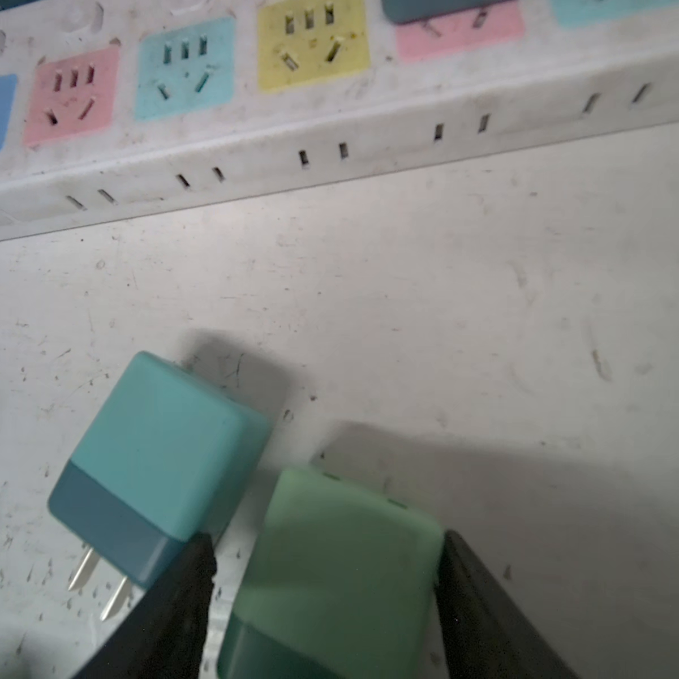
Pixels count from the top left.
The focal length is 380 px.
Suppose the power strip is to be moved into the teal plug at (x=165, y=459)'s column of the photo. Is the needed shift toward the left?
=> yes
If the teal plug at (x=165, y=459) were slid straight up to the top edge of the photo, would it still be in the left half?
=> yes
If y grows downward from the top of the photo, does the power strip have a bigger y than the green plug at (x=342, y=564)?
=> no
